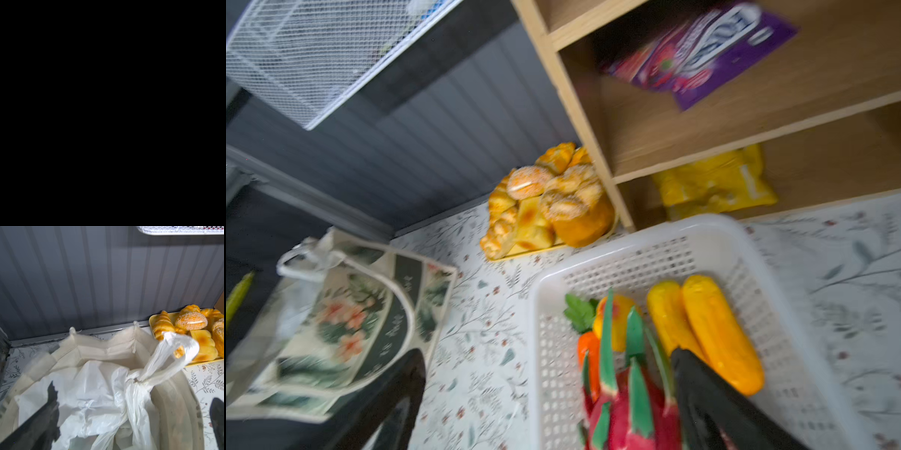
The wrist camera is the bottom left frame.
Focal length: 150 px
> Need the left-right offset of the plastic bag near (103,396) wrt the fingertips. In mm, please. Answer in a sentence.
For the fingers to line up with the plastic bag near (103,396), the hand should shift 45 millimeters to the left.
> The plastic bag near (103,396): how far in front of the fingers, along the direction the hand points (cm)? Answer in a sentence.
Along where the gripper points, the separation between its tips and the plastic bag near (103,396) is 10.6 centimeters.
